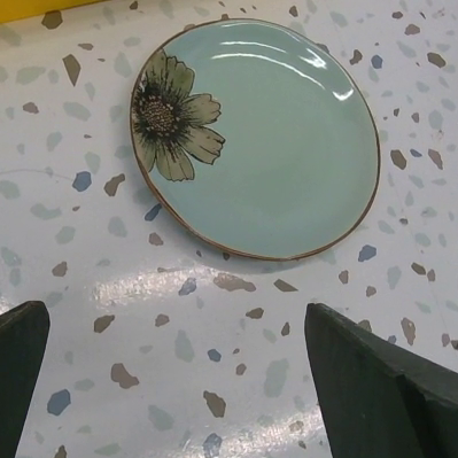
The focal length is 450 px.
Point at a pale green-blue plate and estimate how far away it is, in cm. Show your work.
Location: (255, 137)
Endpoints: (162, 46), (348, 232)
Apparent size = √((348 - 162)² + (232 - 46)²) = 263 px
Real size ≈ 19.4 cm
Depth = focal length × real size / apparent size = 450 × 19.4 / 263 = 33.2 cm
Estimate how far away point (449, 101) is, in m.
0.422
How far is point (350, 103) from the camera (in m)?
0.365
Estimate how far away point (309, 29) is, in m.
0.403
